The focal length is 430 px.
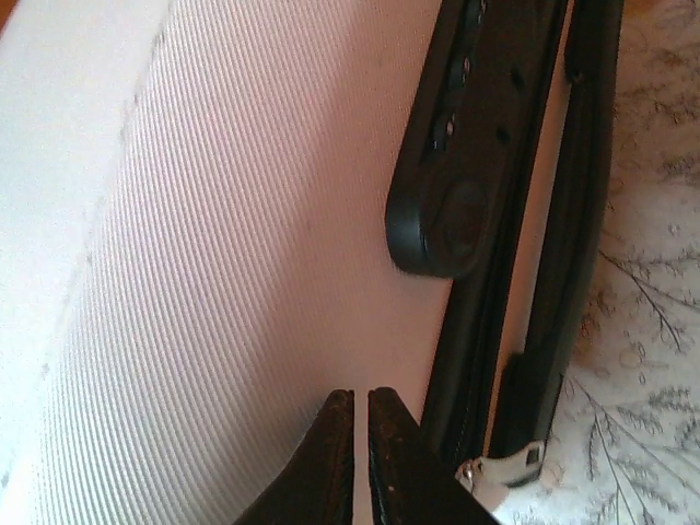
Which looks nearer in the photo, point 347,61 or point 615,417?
point 347,61

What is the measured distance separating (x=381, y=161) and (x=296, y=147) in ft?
0.077

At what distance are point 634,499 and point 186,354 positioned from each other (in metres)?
0.200

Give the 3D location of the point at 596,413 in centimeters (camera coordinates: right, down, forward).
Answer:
(11.5, 6.9, 19.9)

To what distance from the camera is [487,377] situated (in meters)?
0.140

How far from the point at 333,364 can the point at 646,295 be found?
0.566 feet

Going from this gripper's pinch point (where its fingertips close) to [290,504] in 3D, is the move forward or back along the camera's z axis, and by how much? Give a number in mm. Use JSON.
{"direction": "back", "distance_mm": 44}

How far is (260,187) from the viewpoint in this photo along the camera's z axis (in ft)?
0.302

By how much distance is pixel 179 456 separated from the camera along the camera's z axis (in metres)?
0.084

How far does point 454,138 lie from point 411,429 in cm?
7.5

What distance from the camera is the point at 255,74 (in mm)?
95

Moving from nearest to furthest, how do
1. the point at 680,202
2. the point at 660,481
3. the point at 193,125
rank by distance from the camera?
the point at 193,125
the point at 660,481
the point at 680,202

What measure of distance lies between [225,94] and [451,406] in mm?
104

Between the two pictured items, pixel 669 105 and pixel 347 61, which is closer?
pixel 347 61

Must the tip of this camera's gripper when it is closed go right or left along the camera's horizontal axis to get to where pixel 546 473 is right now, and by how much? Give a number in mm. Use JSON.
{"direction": "right", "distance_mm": 93}

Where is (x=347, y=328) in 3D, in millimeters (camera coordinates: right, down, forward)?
(-1, 15, 103)

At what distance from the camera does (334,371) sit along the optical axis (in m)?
0.101

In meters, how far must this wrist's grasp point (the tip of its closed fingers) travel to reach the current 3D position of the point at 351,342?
0.016

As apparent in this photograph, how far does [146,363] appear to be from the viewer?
85mm

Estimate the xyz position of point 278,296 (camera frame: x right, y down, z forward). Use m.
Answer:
(-0.016, 0.006, 0.091)

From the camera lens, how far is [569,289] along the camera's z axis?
0.165m

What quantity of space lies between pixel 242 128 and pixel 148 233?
3.0 cm

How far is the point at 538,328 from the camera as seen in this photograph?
164mm

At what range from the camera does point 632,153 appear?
217mm

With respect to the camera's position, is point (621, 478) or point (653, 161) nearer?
point (621, 478)

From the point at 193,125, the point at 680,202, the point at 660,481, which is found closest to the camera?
the point at 193,125

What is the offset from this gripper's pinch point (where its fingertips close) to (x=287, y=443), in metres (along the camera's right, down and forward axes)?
(-0.016, 0.006, -0.004)
